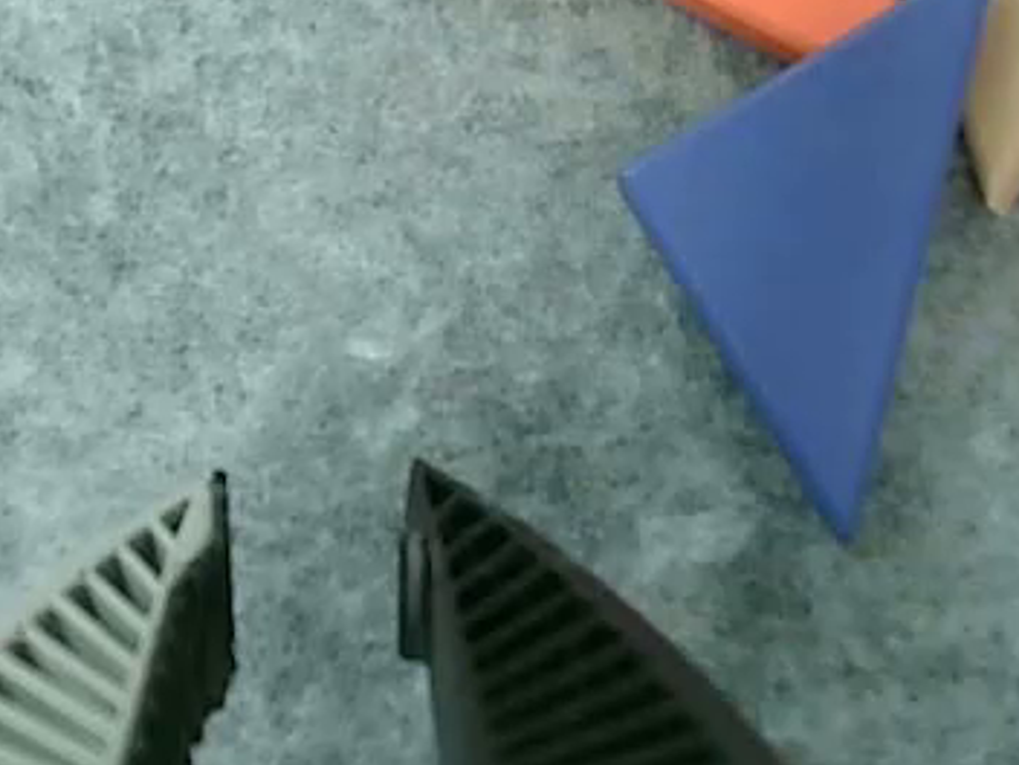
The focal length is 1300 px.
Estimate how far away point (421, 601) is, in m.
0.118
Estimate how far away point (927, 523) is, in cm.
14.8
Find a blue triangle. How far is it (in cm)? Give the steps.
Location: (785, 212)
Opposite edges: (627, 172), (925, 246)
Size in the image = sqrt((925 - 627)**2 + (246 - 172)**2) = 307 px
Real size ~ 3.3 cm
Depth = focal length * real size / size in the image = 1300 * 3.3 / 307 = 14.0 cm
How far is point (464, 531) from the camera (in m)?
0.123
